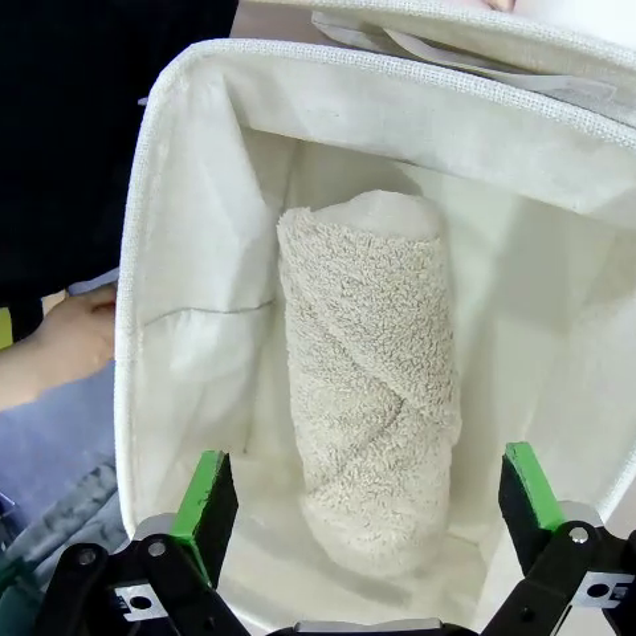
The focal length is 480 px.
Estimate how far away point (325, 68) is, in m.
0.15
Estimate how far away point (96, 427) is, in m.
1.56
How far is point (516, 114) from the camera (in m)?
0.14
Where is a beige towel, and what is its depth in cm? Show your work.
Pixel: (369, 399)
Edges: (290, 391), (456, 378)
Size in the image = sqrt((456 - 290)^2 + (391 - 378)^2) = 167 px
Physical size: about 8.6 cm
Distance from the camera = focal length * physical size / size in the image = 480 * 8.6 / 167 = 24.7 cm
